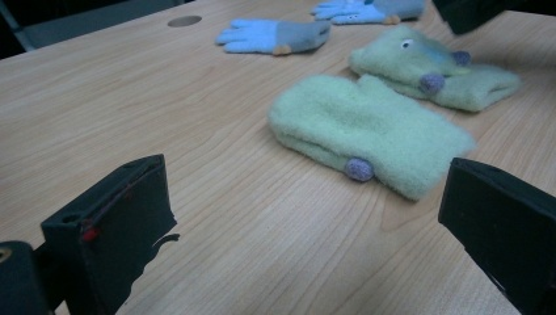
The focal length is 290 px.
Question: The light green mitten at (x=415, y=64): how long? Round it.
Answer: 4 inches end to end.

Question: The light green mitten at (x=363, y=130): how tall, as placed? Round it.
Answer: It stands 1 inch high.

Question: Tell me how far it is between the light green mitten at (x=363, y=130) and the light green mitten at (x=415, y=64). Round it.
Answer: Estimated: 4 inches.

